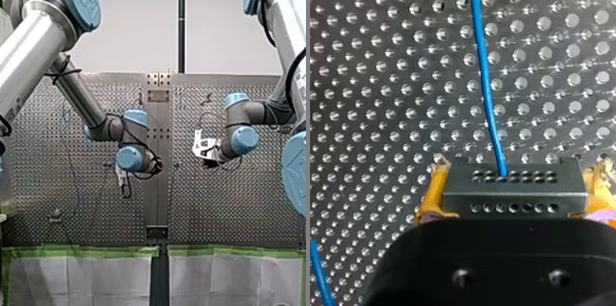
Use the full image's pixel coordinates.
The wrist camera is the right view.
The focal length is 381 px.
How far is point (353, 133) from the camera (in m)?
0.35
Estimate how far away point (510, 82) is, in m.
0.29
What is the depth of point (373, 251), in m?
0.39
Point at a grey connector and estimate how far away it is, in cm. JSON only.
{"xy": [511, 182], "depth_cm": 12.1}
